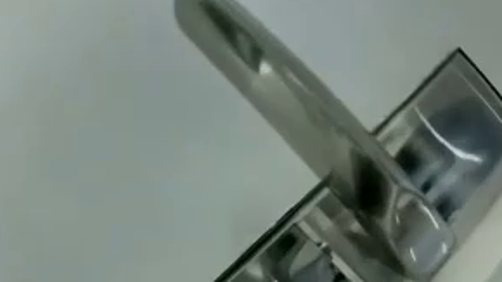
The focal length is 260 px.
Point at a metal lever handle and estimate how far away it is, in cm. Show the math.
Pixel: (265, 71)
Edge pixels: (288, 143), (337, 99)
Apparent size = sqrt((337 - 288)**2 + (143 - 99)**2) = 66 px
True size ~ 2.0 cm
Distance from the camera = focal length * true size / apparent size = 260 * 2.0 / 66 = 7.9 cm
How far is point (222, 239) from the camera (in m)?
0.13
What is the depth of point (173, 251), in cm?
13.4
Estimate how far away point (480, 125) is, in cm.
13.0
